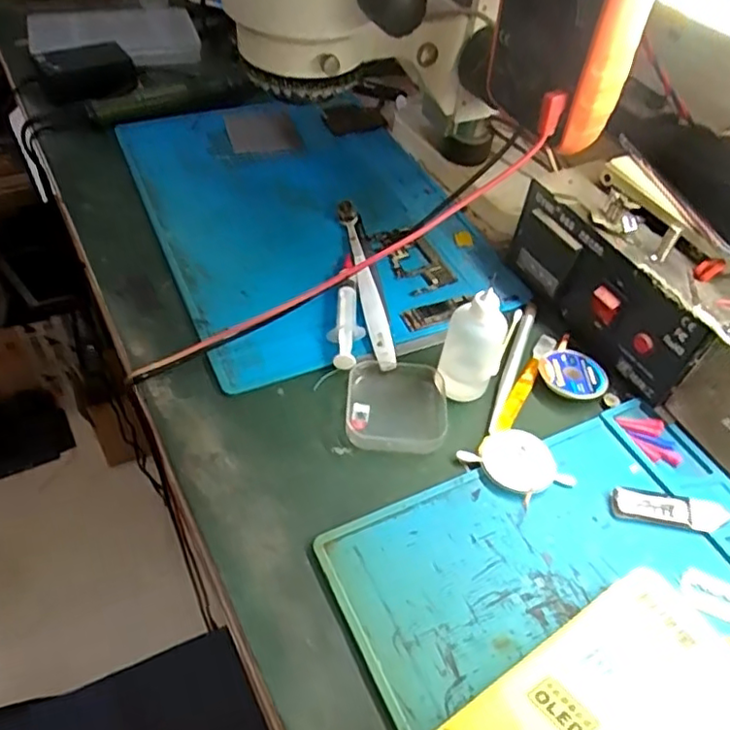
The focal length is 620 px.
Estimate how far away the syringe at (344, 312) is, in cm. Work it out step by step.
Opposite edges: (349, 255), (342, 370)
Actual span across the line of sight: about 8.3 cm
Apparent span = sqrt((349 - 342)^2 + (370 - 255)^2) = 115 px
Distance from the camera = focal length * actual span / apparent span = 620 * 8.3 / 115 = 44.7 cm
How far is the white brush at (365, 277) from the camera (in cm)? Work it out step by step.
Opposite edges: (346, 200), (389, 371)
Actual span across the line of sight: about 13.4 cm
Apparent span = sqrt((389 - 346)^2 + (371 - 200)^2) = 176 px
Distance from the camera = focal length * actual span / apparent span = 620 * 13.4 / 176 = 47.2 cm
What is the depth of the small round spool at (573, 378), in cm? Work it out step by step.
Opposite edges: (538, 366), (609, 384)
Actual span across the line of sight: about 5.0 cm
Apparent span = sqrt((609 - 538)^2 + (384 - 366)^2) = 73 px
Distance from the camera = focal length * actual span / apparent span = 620 * 5.0 / 73 = 42.5 cm
